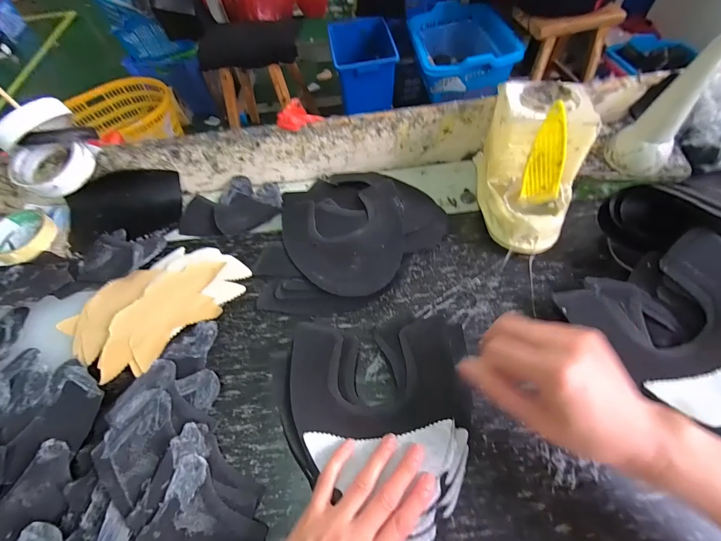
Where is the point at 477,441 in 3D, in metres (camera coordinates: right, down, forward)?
(0.115, 0.168, 0.308)

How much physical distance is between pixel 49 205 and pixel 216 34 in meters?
1.423

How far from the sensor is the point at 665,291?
0.334 metres

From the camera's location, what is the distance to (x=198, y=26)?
1398mm

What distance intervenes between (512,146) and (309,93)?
1660 mm

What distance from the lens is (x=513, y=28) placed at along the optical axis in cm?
141.8

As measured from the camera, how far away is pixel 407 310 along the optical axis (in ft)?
1.229

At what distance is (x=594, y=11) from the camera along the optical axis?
127.4 cm

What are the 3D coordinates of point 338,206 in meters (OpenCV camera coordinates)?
(-0.031, -0.089, 0.437)

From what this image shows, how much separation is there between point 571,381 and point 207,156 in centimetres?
51.7

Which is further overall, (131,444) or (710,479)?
(131,444)

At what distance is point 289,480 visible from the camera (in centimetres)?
30.0

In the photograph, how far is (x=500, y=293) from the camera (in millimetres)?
380

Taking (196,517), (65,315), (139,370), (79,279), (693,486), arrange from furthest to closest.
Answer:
1. (79,279)
2. (65,315)
3. (139,370)
4. (196,517)
5. (693,486)

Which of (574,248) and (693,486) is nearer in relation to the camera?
(693,486)

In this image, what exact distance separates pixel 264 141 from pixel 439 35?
159.8 centimetres

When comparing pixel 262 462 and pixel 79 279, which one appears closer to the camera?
pixel 262 462

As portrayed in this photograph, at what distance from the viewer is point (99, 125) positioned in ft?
5.183

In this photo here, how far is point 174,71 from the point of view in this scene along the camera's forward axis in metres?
1.764

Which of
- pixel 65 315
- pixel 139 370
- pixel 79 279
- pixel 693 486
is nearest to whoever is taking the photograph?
pixel 693 486

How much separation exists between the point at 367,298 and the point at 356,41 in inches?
62.34

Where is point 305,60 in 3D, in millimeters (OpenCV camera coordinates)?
(-389, -1472, 2201)

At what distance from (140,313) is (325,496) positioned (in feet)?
0.975
